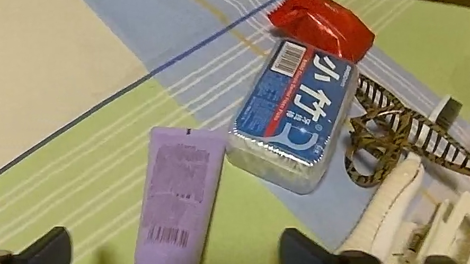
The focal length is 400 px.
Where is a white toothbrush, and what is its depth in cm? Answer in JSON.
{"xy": [393, 196], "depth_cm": 19.3}
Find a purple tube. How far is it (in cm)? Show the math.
Pixel: (176, 211)
Opposite edges: (140, 217), (208, 226)
Size in pixels = √((208 − 140)² + (226 − 217)²) = 69 px
Real size ≈ 3.3 cm
Distance = focal length × real size / size in pixels = 400 × 3.3 / 69 = 19.1 cm
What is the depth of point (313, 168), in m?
0.192
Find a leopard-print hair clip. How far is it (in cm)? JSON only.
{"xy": [407, 132], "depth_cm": 20.3}
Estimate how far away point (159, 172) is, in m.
0.207
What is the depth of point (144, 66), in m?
0.262
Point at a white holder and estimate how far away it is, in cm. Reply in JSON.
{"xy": [454, 230], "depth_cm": 16.8}
